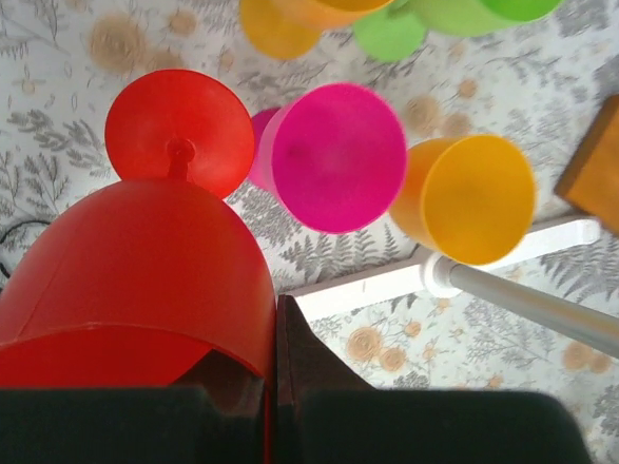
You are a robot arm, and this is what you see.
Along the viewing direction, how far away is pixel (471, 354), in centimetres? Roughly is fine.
around 53cm

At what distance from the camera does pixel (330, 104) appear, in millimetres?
around 261mm

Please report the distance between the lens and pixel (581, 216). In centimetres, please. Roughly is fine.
around 51cm

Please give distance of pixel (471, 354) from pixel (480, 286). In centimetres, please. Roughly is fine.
around 15cm

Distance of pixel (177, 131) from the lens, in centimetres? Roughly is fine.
around 16cm

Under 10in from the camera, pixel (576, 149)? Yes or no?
no

